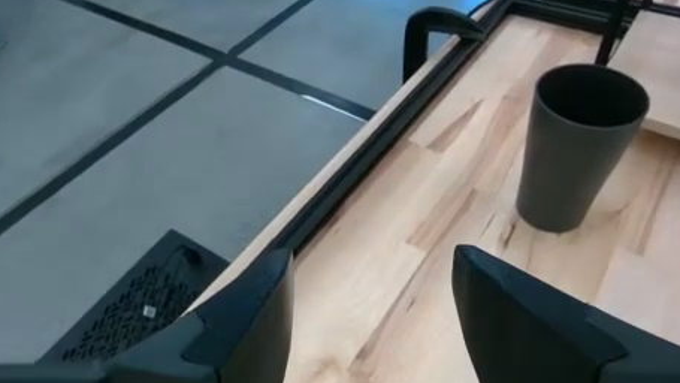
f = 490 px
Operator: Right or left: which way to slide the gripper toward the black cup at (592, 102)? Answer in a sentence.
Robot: I'm going with right.
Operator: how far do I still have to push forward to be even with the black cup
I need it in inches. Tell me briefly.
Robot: Roughly 11.6 inches ahead of the tips.
